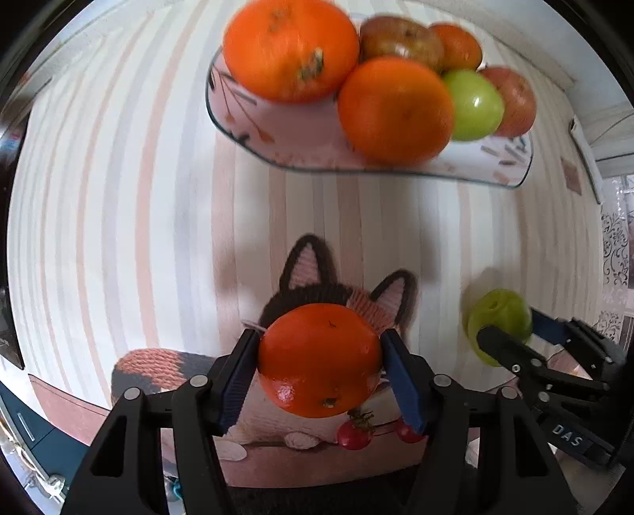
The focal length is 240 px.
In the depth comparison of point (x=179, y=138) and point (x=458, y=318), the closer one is point (x=179, y=138).
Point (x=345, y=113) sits 10cm from the camera.
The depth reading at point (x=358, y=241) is 15cm.
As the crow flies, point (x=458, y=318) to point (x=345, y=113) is 16cm.
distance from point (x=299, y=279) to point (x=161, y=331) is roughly 11cm
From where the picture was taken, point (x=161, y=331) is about 14cm away.
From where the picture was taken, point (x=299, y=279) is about 15cm away.
